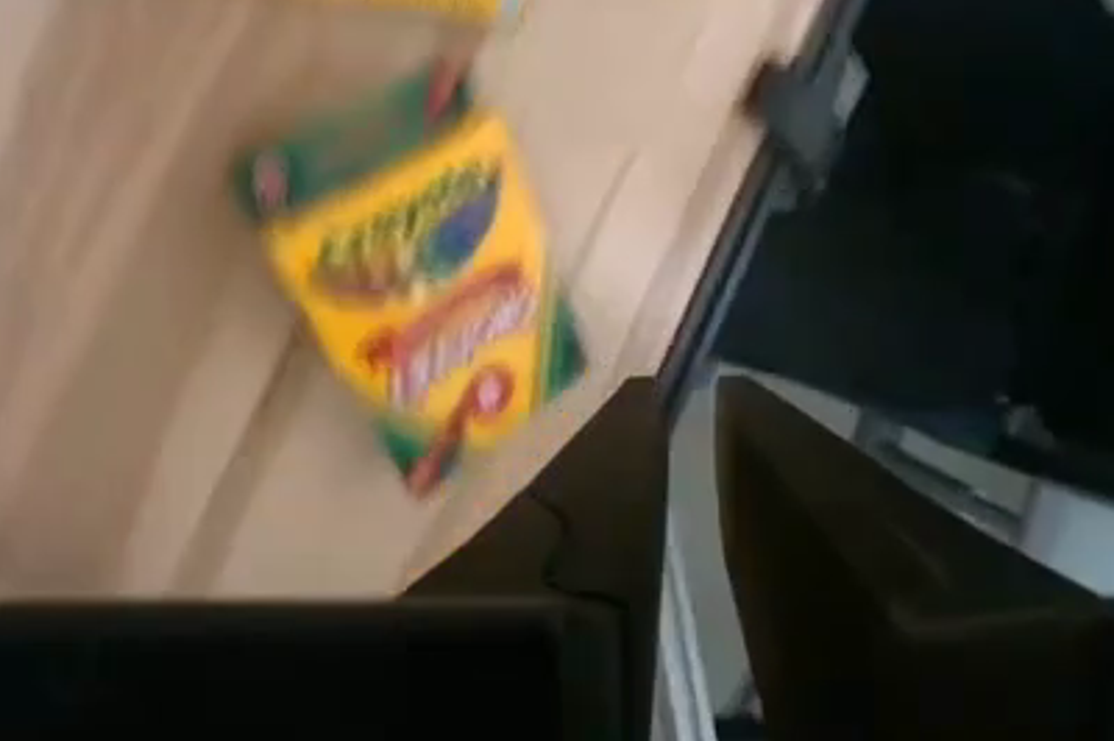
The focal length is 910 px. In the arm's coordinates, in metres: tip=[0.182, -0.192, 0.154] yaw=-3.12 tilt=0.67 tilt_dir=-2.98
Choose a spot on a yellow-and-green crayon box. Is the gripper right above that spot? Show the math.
Yellow-and-green crayon box: pixel (388, 199)
Where the gripper would land: (267, 202)
Error right in the picture ~ 0.028 m
Error up in the picture ~ -0.002 m
Picture right, in the arm's axes = (cos(yaw), sin(yaw)) = (cos(-3.12), sin(-3.12)) = (-1.000, -0.022)
Picture up, in the arm's axes = (-sin(yaw), cos(yaw)) = (0.022, -1.000)
Move = error right * picture right + error up * picture up = 0.028 * (-1.000, -0.022) + (-0.002) * (0.022, -1.000) = (-0.028, 0.001) m
Target = tip + move = (0.182, -0.192) + (-0.028, 0.001) = (0.154, -0.191) m
Distance to move = sqrt((-0.028)**2 + 0.001**2) = 0.028 m
Lined up (within 0.02 m)? 0.028 >= 0.02, so no
